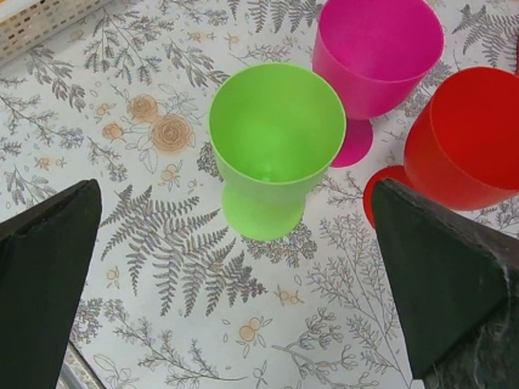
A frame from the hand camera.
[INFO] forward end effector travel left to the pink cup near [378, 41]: 8.4 in
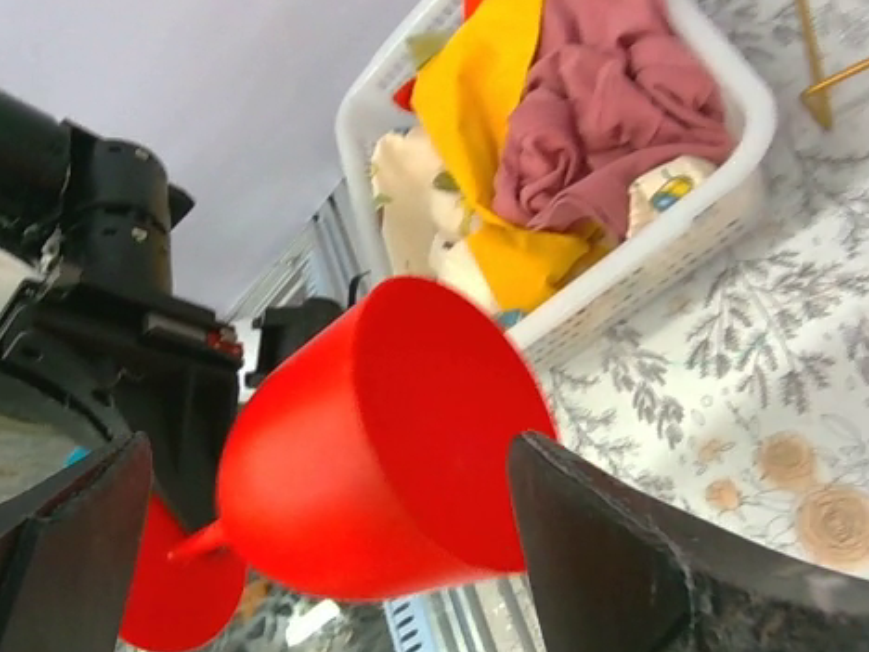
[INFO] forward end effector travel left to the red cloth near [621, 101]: 11.5 in
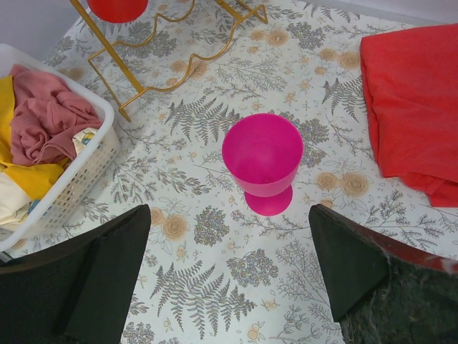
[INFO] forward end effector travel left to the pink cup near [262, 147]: 7.0 in
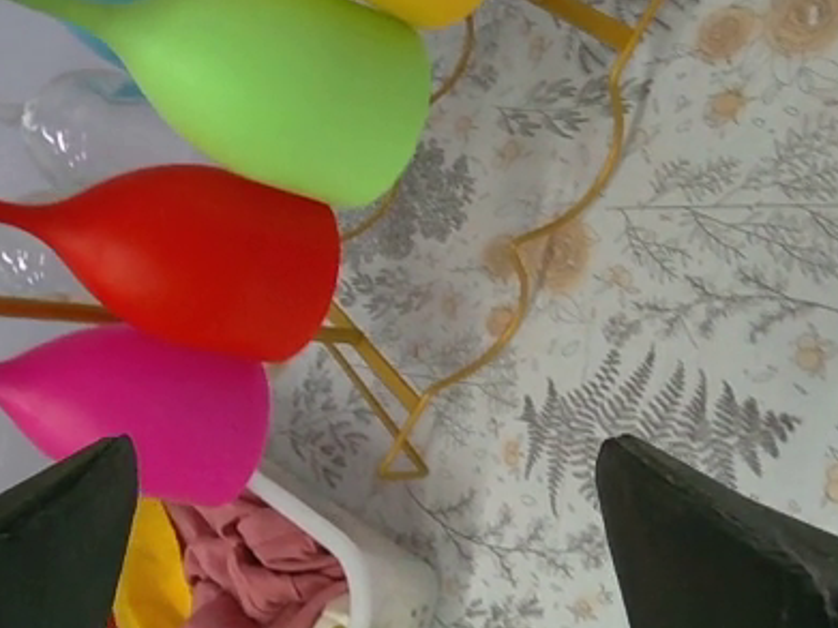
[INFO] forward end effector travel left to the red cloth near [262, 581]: 4.9 in
